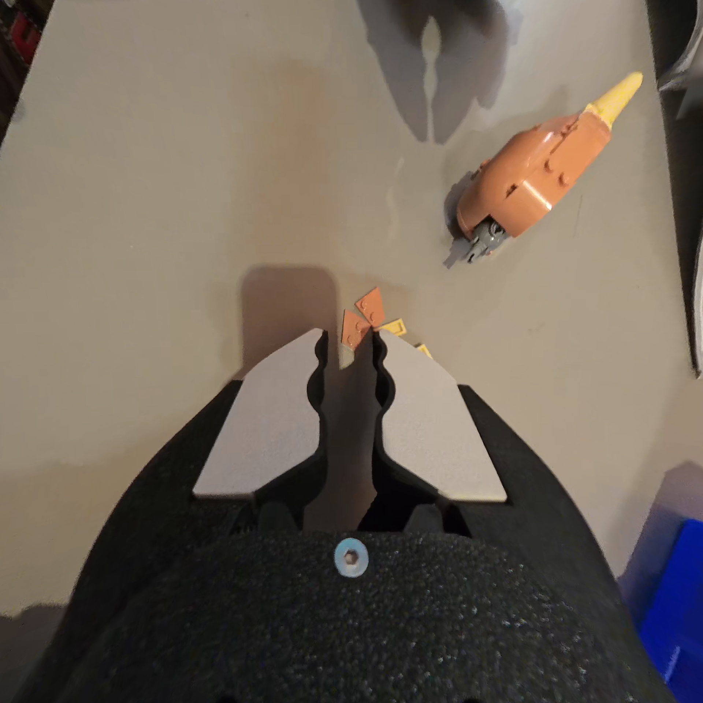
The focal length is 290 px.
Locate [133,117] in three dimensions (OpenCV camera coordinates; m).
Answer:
(-0.108, -0.116, 0.146)

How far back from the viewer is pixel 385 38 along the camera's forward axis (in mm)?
164

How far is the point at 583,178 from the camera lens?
17.5 centimetres

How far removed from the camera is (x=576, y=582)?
0.168 ft

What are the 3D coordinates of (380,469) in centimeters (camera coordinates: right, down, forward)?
(0.7, 2.9, 7.3)

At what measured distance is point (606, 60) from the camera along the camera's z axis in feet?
0.59

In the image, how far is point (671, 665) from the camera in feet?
0.44

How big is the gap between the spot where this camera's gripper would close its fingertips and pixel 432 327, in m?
0.05

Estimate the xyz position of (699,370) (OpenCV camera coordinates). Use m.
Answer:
(0.207, 0.011, 0.175)

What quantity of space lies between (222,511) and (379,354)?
8.0 cm

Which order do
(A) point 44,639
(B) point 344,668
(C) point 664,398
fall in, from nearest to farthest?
(B) point 344,668
(A) point 44,639
(C) point 664,398

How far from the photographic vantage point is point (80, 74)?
0.14 metres

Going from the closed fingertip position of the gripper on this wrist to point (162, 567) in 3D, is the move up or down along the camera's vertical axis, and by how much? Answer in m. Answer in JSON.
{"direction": "down", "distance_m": 0.046}

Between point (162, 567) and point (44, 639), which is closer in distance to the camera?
point (162, 567)

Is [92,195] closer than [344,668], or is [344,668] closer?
[344,668]

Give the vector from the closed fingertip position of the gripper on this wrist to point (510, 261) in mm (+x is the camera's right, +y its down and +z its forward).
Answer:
(90, -42, 22)

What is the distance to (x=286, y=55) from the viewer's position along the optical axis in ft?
0.52

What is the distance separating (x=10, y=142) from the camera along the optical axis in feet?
0.45

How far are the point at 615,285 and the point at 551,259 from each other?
0.141ft

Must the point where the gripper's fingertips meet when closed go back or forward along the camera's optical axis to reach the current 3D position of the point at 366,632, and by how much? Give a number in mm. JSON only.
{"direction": "back", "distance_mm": 102}

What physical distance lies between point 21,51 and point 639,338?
0.36 metres

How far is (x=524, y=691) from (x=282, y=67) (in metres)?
0.23

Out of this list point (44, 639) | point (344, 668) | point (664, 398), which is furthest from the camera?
point (664, 398)

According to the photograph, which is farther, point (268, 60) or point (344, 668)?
point (268, 60)

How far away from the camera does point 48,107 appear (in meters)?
0.14

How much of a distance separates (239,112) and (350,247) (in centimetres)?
8.9

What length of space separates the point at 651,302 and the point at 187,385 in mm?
265
